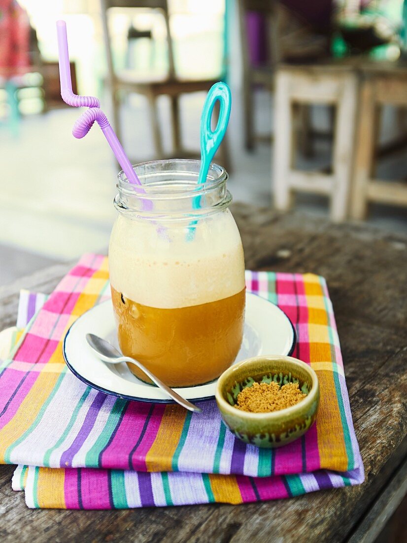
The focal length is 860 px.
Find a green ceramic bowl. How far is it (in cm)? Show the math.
Position in the image: (276, 419)
Endpoints: (217, 401), (318, 399)
Apparent span = √((318 − 217)² + (401 − 399)²) = 101 px
Real span ≈ 6.2 cm
Distance from the camera = focal length × real span / apparent span = 860 × 6.2 / 101 = 52.8 cm
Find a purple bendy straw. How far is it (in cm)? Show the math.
Position in the image: (90, 103)
Endpoints: (56, 22), (142, 190)
Apparent span = √((142 − 56)² + (190 − 22)²) = 189 px
Real span ≈ 11.7 cm
Distance from the camera = focal length × real span / apparent span = 860 × 11.7 / 189 = 53.2 cm
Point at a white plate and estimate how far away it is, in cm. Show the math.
Position in the image: (129, 387)
Endpoints: (67, 364), (294, 333)
Apparent span = √((294 − 67)² + (364 − 333)²) = 229 px
Real span ≈ 16.8 cm
Distance from the camera = focal length × real span / apparent span = 860 × 16.8 / 229 = 63.1 cm
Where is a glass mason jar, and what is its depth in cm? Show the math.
Position in the image: (177, 273)
Endpoints: (169, 161), (185, 385)
Apparent span = √((185 − 169)² + (385 − 161)²) = 225 px
Real span ≈ 15.3 cm
Distance from the camera = focal length × real span / apparent span = 860 × 15.3 / 225 = 58.5 cm
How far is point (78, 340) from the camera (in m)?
0.63
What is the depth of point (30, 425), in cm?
58.0
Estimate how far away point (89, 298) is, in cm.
75.6
